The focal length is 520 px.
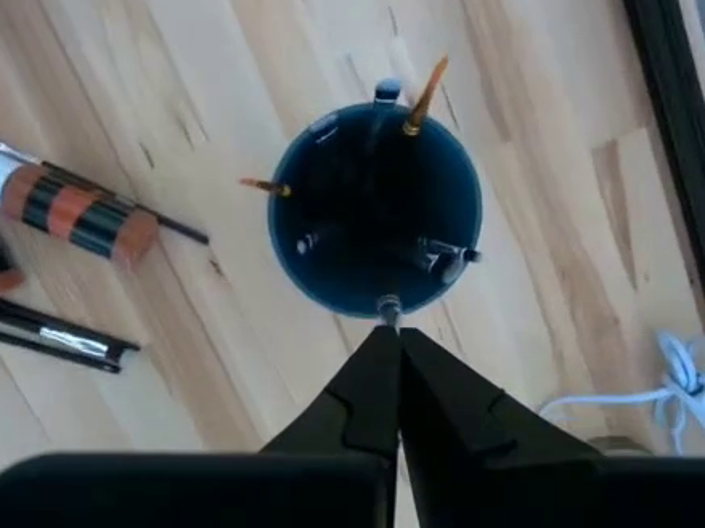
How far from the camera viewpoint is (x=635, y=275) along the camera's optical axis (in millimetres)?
360

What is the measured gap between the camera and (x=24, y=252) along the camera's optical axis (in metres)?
0.313

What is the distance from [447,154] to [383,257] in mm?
50

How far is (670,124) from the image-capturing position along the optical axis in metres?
0.336

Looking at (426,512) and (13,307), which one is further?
(13,307)

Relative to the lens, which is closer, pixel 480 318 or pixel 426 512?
pixel 426 512

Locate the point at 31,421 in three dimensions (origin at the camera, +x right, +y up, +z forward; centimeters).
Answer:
(-20.6, -10.1, 33.2)

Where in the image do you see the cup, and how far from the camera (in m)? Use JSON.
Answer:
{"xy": [378, 211], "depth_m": 0.218}

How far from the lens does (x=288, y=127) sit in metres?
0.317

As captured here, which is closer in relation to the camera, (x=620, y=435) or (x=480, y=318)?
(x=480, y=318)

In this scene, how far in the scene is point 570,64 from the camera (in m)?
0.329

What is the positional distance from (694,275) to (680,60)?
14.6 cm

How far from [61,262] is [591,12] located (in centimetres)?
36.3

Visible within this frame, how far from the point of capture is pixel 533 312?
35.7 centimetres

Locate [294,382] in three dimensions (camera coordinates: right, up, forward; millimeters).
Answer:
(-38, -79, 347)

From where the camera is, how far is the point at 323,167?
20.6 centimetres

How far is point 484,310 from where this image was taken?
0.352 meters

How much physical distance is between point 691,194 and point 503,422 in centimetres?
35.5
